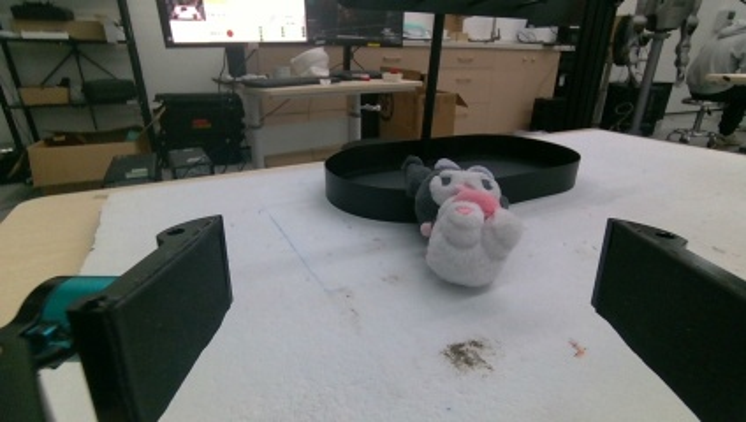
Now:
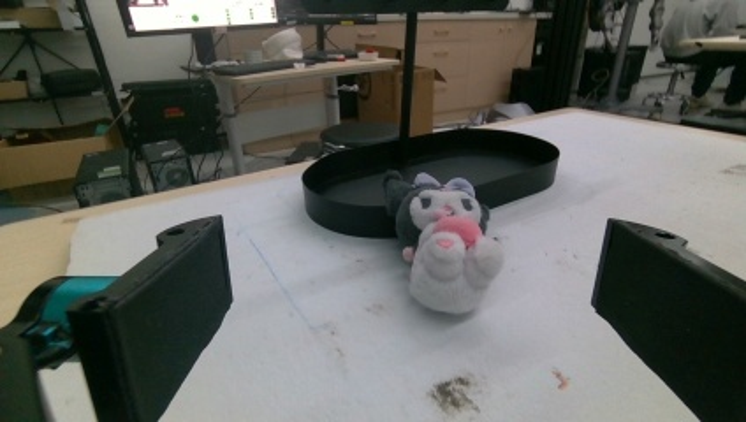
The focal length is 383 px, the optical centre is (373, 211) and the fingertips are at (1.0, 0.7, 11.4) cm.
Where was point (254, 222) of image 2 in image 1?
[275, 203]
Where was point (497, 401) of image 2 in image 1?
[511, 363]
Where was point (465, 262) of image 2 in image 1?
[483, 231]
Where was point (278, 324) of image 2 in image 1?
[295, 286]
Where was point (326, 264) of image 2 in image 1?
[344, 240]
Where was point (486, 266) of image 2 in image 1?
[504, 235]
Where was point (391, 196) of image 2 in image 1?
[411, 178]
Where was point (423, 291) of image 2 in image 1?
[439, 258]
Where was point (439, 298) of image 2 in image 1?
[456, 266]
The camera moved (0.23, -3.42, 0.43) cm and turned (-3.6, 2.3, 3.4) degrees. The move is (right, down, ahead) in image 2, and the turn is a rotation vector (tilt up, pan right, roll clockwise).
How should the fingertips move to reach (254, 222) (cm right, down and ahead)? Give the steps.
Same point in image 1: (275, 203)
Lens distortion: small
Without the rotation = (275, 203) rotated by (3.6, -2.3, -3.4) degrees = (257, 185)
Parallax in y = 185 - 222 = -37 px
Pixels from centre = 185 - 211 = -26 px
Depth = (focal length × move down - pixels from centre × move ahead) / parallax = (383 × (-3.42) - (-26) × 0.43) / (-37) = (-1309.86 - (-11.18)) / (-37) = -1298.68 / (-37) = 35.1 cm
Right of the camera = (x - centre x) × depth / focal length = (254 - 373) × 35.1 / 383 = -10.9 cm
Down from the camera = (y - centre y) × depth / focal length = (222 - 211) × 35.1 / 383 = 1.0 cm
Offset = (right, down, depth) - fingertips = (-10.9, 1.0, 35.1) - (1.0, 0.7, 11.4) = (-11.9, 0.3, 23.7) cm
Between the fingers? no
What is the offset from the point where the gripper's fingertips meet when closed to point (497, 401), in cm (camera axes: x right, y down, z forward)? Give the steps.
Same point in image 1: (511, 363)
Lens distortion: small
Without the rotation = (511, 363) rotated by (3.6, -2.3, -3.4) degrees = (499, 326)
Parallax in y = 326 - 401 = -75 px
Pixels from centre = 326 - 211 = 115 px
Depth = (focal length × move down - pixels from centre × move ahead) / parallax = (383 × (-3.42) - 115 × 0.43) / (-75) = (-1309.86 - 49.45) / (-75) = -1359.31 / (-75) = 18.1 cm
Right of the camera = (x - centre x) × depth / focal length = (497 - 373) × 18.1 / 383 = 5.9 cm
Down from the camera = (y - centre y) × depth / focal length = (401 - 211) × 18.1 / 383 = 9.0 cm
Offset = (right, down, depth) - fingertips = (5.9, 9.0, 18.1) - (1.0, 0.7, 11.4) = (4.9, 8.3, 6.7) cm
Between the fingers? no
